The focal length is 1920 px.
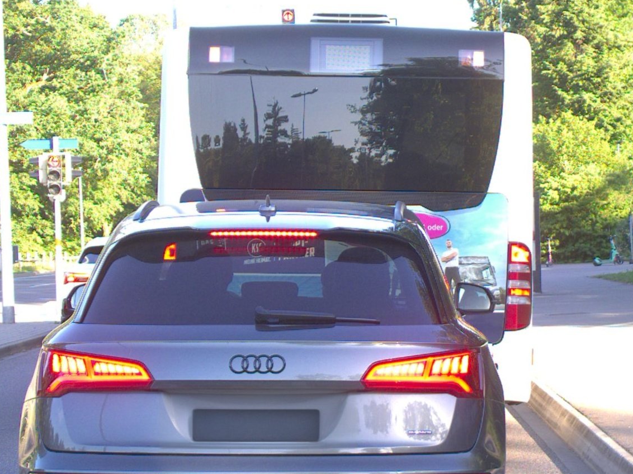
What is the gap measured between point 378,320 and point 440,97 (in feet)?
18.8

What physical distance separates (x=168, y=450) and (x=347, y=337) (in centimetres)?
75

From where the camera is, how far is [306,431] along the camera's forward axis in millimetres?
6818

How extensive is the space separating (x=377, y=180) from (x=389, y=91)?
60 centimetres

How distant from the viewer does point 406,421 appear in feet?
22.6

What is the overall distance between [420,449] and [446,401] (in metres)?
0.25

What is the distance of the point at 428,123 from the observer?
41.3 ft

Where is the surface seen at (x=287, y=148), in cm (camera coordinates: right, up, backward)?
(-19, 58, -1261)

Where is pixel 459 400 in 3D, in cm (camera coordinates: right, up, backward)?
(52, -59, -700)

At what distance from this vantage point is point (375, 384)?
6.81m

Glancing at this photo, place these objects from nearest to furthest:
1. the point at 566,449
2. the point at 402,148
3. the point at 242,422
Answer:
the point at 242,422, the point at 402,148, the point at 566,449

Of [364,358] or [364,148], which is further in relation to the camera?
[364,148]

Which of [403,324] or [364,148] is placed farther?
[364,148]

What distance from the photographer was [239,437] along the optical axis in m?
6.85

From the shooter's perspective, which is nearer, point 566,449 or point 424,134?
point 424,134

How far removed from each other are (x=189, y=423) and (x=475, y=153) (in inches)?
248

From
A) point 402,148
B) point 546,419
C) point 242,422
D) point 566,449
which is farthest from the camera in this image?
point 546,419

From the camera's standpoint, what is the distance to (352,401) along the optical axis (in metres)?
6.82

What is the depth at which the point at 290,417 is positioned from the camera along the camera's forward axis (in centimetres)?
683

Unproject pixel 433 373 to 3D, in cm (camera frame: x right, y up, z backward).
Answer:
(42, -49, -688)

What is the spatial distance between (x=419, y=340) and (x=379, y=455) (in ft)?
1.43

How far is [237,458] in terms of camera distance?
6812 mm

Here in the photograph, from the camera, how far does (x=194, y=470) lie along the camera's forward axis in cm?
679
